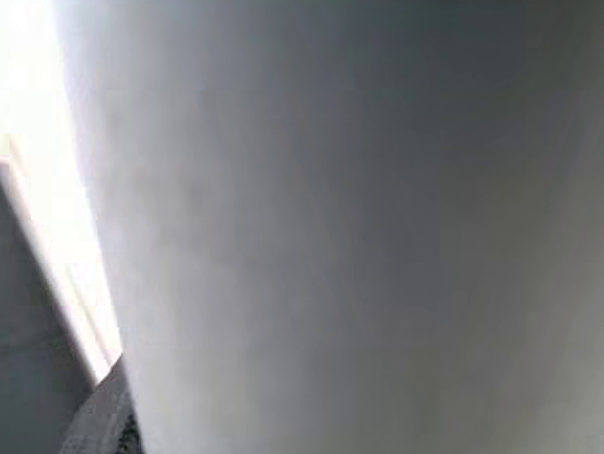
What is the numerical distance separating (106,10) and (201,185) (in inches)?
0.56

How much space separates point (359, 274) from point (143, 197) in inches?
0.74

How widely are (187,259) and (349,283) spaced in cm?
1.4

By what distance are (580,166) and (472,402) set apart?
2.3cm

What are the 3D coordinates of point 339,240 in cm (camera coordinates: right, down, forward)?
(0.3, 0.1, 4.2)

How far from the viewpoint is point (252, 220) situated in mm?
42

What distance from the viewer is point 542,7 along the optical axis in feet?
0.12

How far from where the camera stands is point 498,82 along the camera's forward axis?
0.04 meters

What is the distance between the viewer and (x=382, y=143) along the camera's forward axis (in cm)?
3.9

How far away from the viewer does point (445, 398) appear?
5.0 cm

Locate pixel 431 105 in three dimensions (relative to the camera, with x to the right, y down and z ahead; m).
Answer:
(0.009, -0.008, 0.038)

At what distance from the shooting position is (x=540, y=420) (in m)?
0.05

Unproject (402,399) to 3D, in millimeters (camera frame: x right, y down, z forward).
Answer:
(9, 15, 49)

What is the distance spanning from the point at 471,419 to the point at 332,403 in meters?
0.01

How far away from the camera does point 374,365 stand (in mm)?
48

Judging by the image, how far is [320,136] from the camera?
39 millimetres

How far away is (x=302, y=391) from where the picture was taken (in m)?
0.05
